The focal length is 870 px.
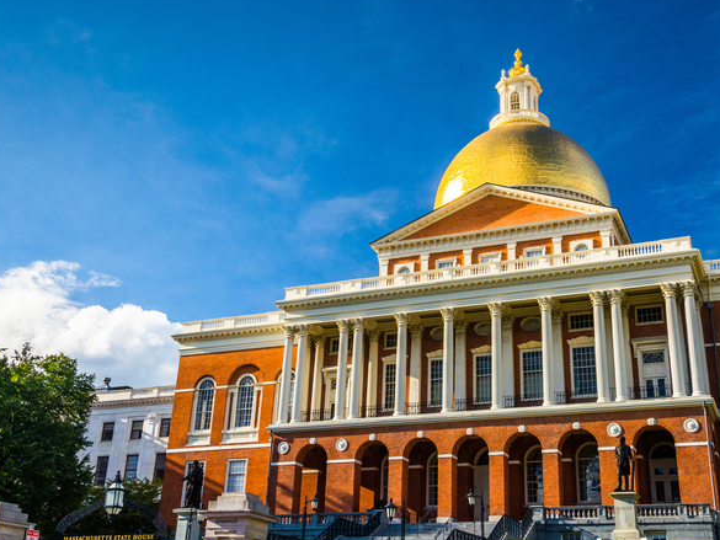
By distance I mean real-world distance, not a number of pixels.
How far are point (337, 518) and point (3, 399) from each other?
1755cm

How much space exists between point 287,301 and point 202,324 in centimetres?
910

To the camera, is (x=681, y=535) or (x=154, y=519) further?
(x=154, y=519)

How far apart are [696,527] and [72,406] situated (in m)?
32.3

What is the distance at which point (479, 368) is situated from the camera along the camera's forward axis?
46285mm

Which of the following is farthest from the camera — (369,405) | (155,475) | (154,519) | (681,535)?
(155,475)

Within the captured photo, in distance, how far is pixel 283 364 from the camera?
50.2 m

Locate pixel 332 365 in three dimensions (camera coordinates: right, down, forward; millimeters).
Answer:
(-1555, 5531, 49990)

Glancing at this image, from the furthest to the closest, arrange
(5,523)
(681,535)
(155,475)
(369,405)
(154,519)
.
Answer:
(155,475) → (369,405) → (154,519) → (681,535) → (5,523)

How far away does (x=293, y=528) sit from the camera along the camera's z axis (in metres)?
40.0

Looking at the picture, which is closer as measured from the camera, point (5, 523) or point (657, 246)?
point (5, 523)

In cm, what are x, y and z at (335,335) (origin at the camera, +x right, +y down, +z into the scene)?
(-143, 381, 5063)

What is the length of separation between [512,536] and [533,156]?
87.4 ft

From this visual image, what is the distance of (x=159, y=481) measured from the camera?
60010mm

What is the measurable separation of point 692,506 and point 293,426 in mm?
20446

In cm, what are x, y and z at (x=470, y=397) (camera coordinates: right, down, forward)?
(583, 674, 4553)

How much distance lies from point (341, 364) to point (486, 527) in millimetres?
13591

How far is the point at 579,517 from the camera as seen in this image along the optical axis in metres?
36.5

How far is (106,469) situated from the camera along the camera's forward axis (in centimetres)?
7005

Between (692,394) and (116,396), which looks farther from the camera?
(116,396)

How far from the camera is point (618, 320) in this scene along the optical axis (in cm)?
4149

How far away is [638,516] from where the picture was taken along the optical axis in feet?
115

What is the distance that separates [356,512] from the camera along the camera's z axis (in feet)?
136
